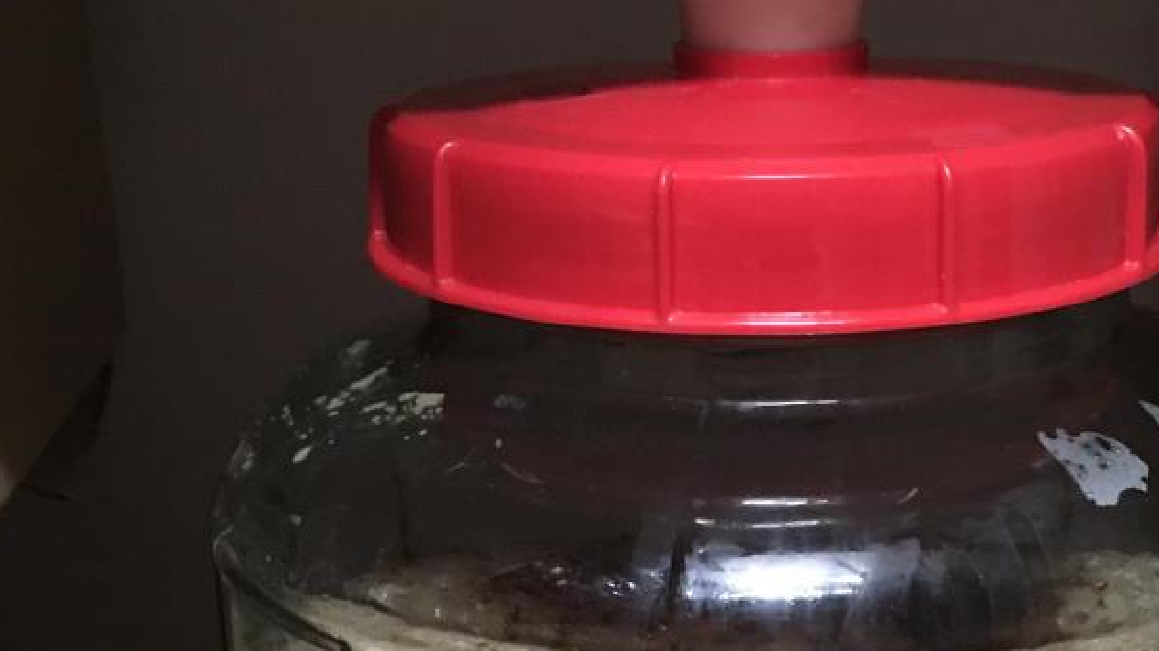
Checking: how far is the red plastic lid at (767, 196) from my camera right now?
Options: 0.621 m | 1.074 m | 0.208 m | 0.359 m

0.621 m

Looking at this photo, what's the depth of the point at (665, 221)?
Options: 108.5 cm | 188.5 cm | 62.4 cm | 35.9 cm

62.4 cm

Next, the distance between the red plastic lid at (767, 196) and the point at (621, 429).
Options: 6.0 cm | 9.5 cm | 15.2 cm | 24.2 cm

9.5 cm

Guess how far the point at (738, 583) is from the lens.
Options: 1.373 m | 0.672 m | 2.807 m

0.672 m

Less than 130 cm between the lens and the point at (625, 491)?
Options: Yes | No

Yes

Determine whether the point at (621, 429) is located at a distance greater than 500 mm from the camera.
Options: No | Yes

Yes

